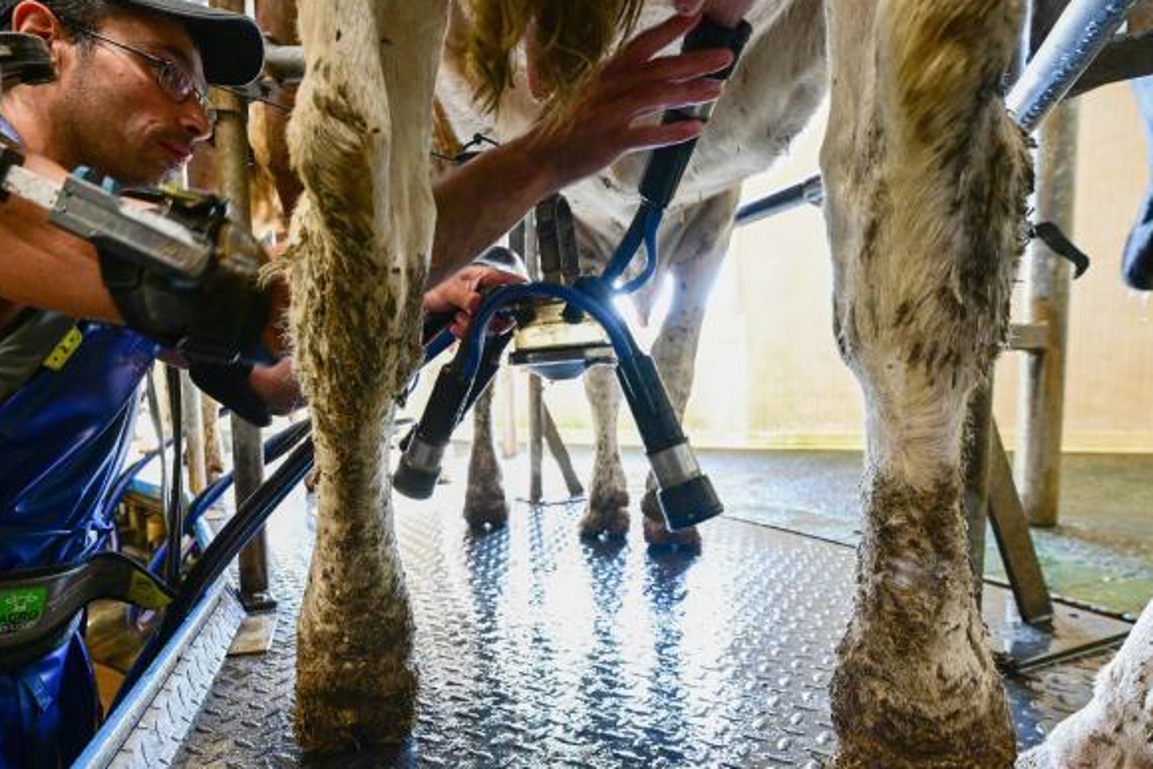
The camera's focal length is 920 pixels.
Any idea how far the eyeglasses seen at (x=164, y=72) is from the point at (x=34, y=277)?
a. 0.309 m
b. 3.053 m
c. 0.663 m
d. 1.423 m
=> a
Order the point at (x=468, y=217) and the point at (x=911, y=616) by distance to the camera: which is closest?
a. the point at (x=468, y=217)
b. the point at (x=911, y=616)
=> b
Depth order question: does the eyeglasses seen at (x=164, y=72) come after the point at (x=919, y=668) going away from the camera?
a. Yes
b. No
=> a
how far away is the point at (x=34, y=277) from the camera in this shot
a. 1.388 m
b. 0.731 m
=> b
